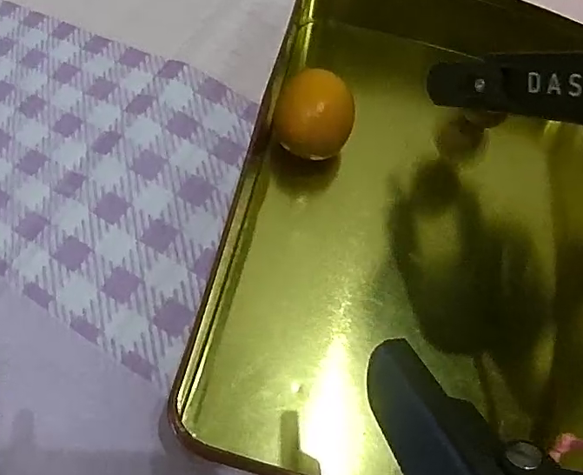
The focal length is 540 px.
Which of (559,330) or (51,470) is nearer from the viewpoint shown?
(51,470)

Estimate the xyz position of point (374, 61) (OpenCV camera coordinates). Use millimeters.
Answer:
(48, -93, 277)

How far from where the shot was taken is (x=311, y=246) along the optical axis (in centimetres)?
22.5

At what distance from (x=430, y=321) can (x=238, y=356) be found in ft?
0.262

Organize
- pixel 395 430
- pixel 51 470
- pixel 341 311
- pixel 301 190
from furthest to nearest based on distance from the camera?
pixel 301 190
pixel 341 311
pixel 51 470
pixel 395 430

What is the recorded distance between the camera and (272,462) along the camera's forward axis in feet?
0.608

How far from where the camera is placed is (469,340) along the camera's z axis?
21.4cm

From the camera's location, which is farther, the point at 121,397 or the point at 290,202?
the point at 290,202

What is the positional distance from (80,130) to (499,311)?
8.34 inches

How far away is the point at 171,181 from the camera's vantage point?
0.761 ft

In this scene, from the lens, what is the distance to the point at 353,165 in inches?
9.64

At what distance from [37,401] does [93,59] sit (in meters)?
0.180

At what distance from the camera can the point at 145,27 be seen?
0.276 m

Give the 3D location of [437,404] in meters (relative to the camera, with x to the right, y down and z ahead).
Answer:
(0.027, 0.030, 0.092)

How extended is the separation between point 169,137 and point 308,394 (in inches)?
5.17

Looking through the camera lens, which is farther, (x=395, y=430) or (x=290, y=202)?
(x=290, y=202)

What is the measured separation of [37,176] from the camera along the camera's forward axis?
226 mm

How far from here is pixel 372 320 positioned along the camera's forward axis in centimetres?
21.3

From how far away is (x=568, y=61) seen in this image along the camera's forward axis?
0.393ft

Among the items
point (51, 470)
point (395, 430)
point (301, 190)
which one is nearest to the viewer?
point (395, 430)

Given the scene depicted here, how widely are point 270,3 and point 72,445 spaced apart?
256 mm

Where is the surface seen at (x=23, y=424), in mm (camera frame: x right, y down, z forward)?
(-100, 75, 179)

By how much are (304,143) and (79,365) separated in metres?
0.129
